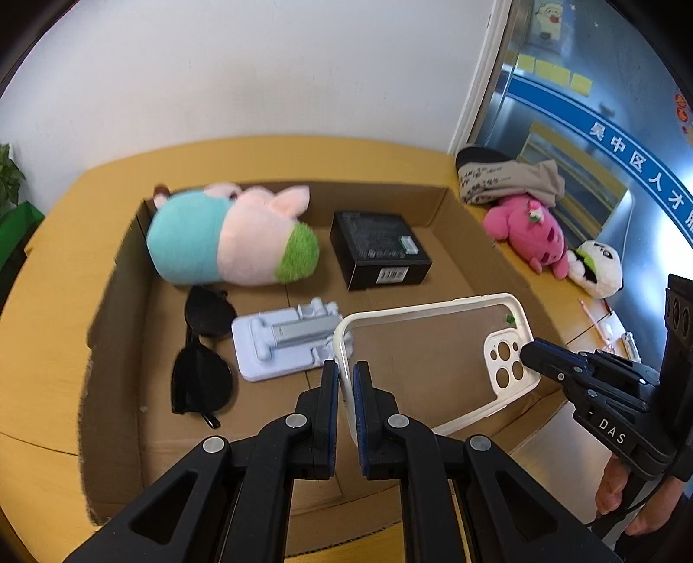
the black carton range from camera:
0.301 metres.
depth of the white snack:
Can't see any white snack.
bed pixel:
Not in view.
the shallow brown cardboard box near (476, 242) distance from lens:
0.343 metres.
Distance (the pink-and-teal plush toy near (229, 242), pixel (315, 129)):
0.678 metres.
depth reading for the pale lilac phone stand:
0.233 metres.
